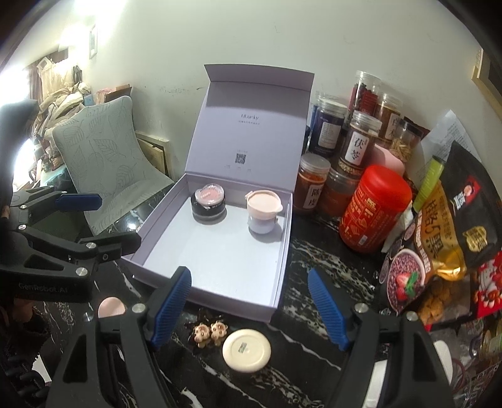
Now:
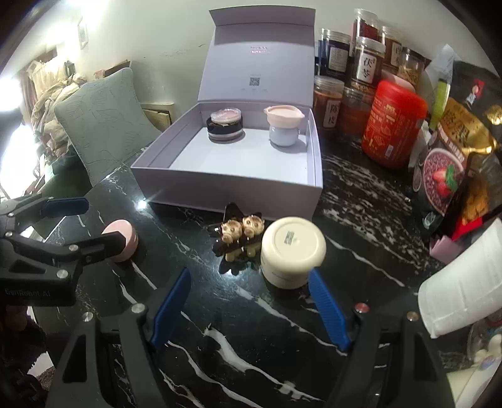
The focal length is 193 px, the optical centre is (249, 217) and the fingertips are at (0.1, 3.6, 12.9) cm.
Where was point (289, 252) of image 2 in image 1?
[241, 358]
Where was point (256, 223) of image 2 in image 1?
[220, 331]
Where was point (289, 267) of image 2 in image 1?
[239, 369]
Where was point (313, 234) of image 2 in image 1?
[261, 346]
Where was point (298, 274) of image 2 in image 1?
[246, 373]
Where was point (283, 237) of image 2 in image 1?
[237, 347]
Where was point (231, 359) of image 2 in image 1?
out of view
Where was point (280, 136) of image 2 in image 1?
[257, 225]
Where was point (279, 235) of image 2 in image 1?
[235, 345]
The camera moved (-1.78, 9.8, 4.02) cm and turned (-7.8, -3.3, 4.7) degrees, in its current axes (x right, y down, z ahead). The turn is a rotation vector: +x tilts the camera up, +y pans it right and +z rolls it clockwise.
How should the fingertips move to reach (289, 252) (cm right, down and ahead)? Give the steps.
Match in image 1: (241, 358)
Lens distortion: too large to triangulate
Depth ~ 14.0 cm
Right of the camera = (x - centre x) * depth / focal length = (289 - 249) * 14.0 / 193 = 2.9 cm
Down from the camera = (y - centre y) * depth / focal length = (252 - 217) * 14.0 / 193 = 2.5 cm
From the fingertips = (right, down, depth) - fingertips = (2.9, 2.5, 14.0) - (0.1, 3.6, 12.9) = (2.8, -1.1, 1.1) cm
Between the fingers? maybe
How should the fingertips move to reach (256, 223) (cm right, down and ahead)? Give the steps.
Match in image 1: (220, 331)
Lens distortion: too large to triangulate
Depth ~ 16.7 cm
Right of the camera = (x - centre x) * depth / focal length = (256 - 249) * 16.7 / 193 = 0.6 cm
Down from the camera = (y - centre y) * depth / focal length = (223 - 217) * 16.7 / 193 = 0.5 cm
From the fingertips = (right, down, depth) - fingertips = (0.6, 0.5, 16.7) - (0.1, 3.6, 12.9) = (0.5, -3.1, 3.8) cm
Between the fingers? no
